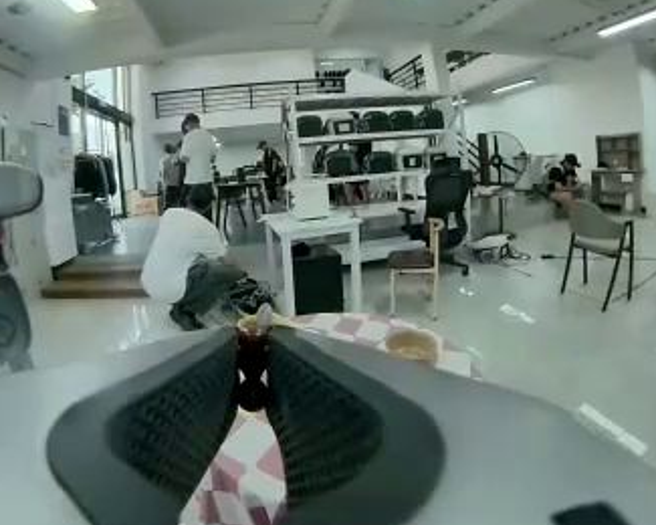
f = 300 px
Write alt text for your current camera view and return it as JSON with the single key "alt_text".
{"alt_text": "Wide-angle view past two dark gripper fingers into a bright workshop with people, chairs, a white table and loaded shelves."}

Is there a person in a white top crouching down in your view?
Yes, on the left.

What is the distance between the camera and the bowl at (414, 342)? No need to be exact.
0.7 m.

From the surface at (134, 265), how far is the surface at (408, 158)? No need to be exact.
3.3 m.

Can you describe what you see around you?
I'm in a bright, white-walled workspace with a glossy floor, and my two dark textured gripper fingers are in the foreground. Past them are a checkered cloth, chairs, a white table and a shelving unit holding rows of dark items. Several people are around the room, including one crouching on the left.

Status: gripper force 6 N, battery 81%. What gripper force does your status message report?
6 N

